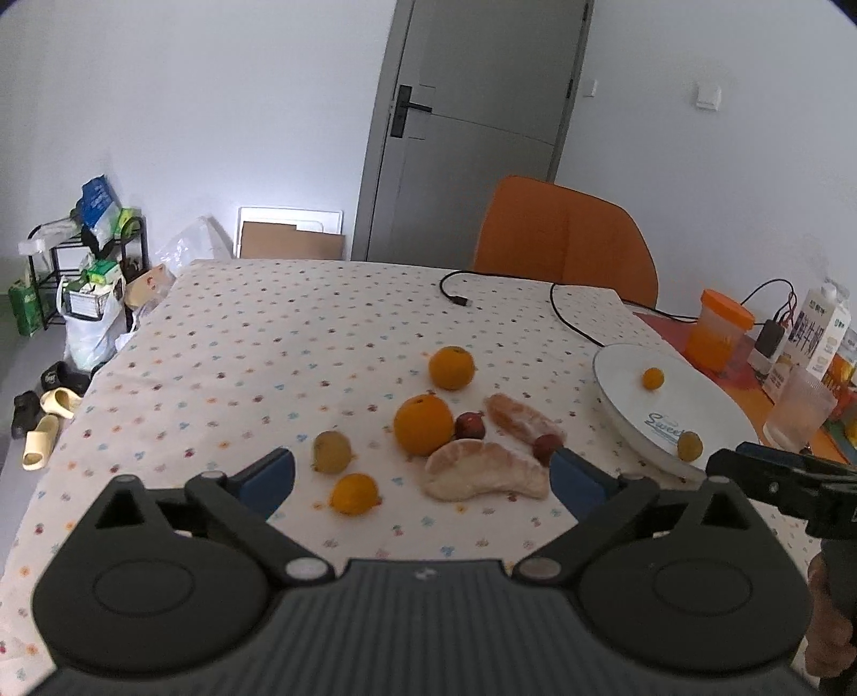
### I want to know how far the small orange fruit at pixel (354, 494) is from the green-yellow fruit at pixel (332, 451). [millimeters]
I'd say 33 mm.

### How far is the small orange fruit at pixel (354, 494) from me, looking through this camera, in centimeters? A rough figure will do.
22 cm, roughly.

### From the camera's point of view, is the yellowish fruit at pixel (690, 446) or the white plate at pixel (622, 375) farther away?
The white plate lies farther out.

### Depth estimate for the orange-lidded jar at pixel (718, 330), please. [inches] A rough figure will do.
Its depth is about 19 in.

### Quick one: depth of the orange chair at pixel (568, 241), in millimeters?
840 mm, roughly.

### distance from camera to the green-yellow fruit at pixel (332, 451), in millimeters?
It's roughly 237 mm from the lens.

